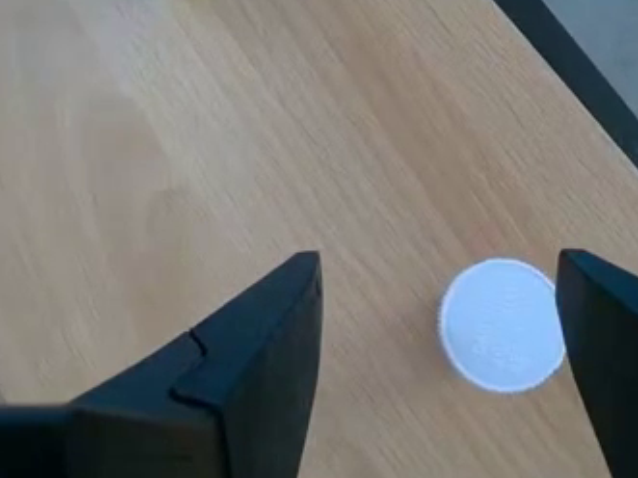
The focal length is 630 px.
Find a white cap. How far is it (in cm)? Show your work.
Pixel: (504, 326)
Edge pixels: (486, 259), (512, 391)
Apparent size = √((512 − 486)² + (391 − 259)²) = 135 px
Physical size ≈ 2.6 cm
Depth = focal length × physical size / apparent size = 630 × 2.6 / 135 = 12.1 cm
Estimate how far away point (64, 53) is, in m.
0.212
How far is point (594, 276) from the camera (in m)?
0.092
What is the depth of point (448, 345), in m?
0.124
